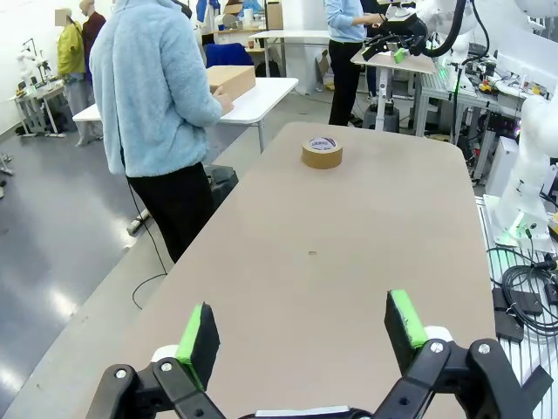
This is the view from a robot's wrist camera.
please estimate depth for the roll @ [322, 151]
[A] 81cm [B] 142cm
A
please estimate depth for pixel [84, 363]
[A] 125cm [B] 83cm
A
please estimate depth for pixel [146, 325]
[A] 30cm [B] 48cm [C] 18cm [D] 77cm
B
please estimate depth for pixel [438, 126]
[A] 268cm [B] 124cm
A
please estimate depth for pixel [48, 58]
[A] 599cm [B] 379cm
B
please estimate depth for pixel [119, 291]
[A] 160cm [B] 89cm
A
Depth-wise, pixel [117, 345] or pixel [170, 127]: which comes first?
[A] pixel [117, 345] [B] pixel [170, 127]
B
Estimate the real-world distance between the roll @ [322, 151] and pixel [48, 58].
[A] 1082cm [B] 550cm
B
